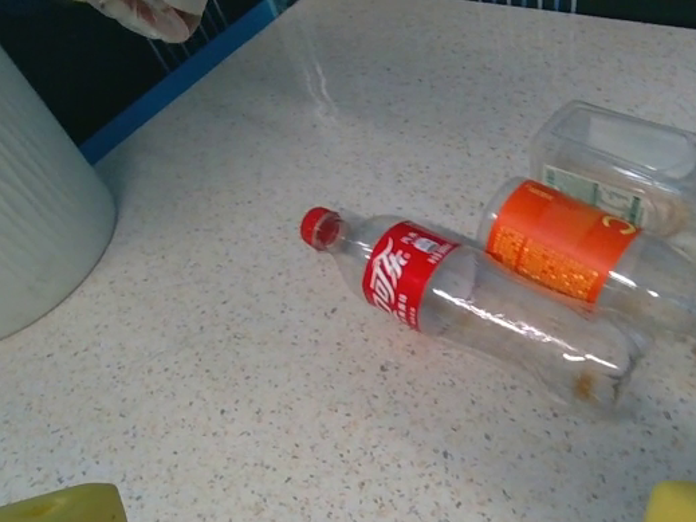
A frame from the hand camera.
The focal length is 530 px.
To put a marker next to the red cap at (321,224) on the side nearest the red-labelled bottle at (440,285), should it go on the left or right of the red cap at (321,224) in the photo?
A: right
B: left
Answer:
A: right
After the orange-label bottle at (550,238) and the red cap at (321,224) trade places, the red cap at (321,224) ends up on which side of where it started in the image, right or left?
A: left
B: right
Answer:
B: right
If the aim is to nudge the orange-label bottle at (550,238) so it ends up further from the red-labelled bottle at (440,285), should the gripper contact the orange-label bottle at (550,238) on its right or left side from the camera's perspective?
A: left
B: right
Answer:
A: left
